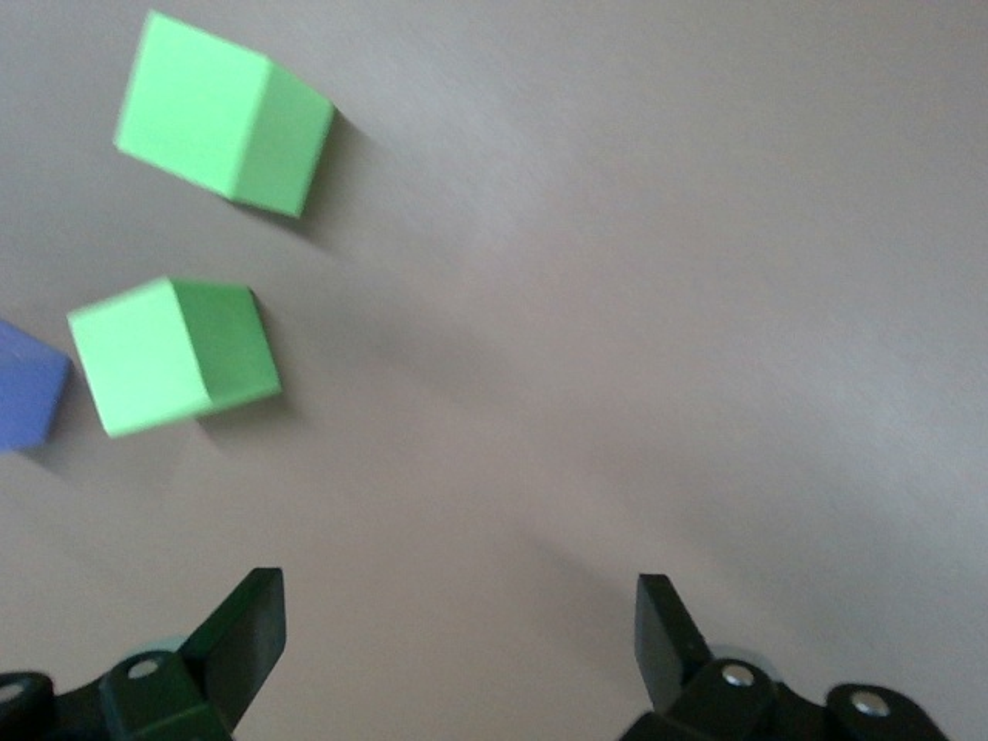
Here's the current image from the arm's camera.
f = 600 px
Which way would you flick the green block at (213, 115), left or right from the camera's view, to shrink its gap to the purple cube at (33, 366)?
Left
Would moving the gripper right in the camera's view bring it closer to the green block at (213, 115)?
No
Trimming the picture strip by strip from its top, does the purple cube at (33, 366) survive longer than the green block at (213, 115)?
Yes
